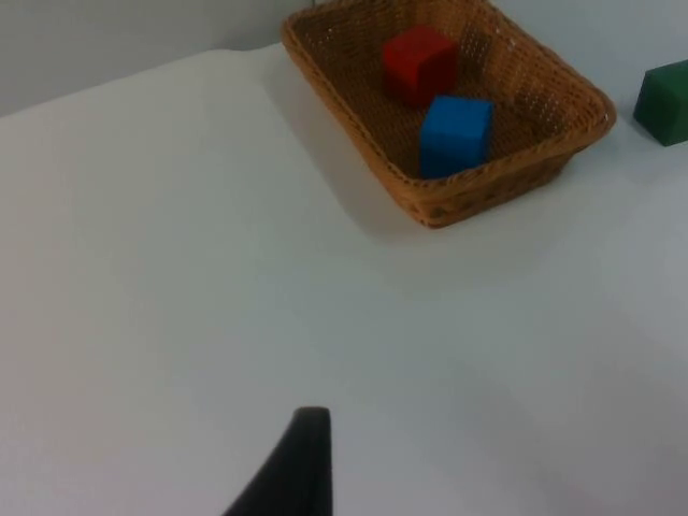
Tell me how far into the scene the basket at (505, 161) sits, measured from the camera. I need it in centimeters. Number only.
49.1
I'd like the distance from the camera to the spot at pixel (441, 320). I need it in centimeters. Number only.
48.1
What's the distance to the spot at pixel (475, 135) from the camera position? I need it in centimeters. Number only.
51.3
camera to the spot at pixel (108, 392) distance pls
I need it in centimeters. Number only.
46.2
Check whether the distance from the camera to the spot at pixel (154, 229) is below 100 centimetres.
yes
If you measured from the camera, how much farther would the spot at pixel (264, 181) be than the spot at pixel (86, 454)? I need it in centimeters. Number only.
16.1
Estimate the true distance between the basket at (505, 161) and the spot at pixel (108, 392). I need it in centimeters. Number only.
33.0
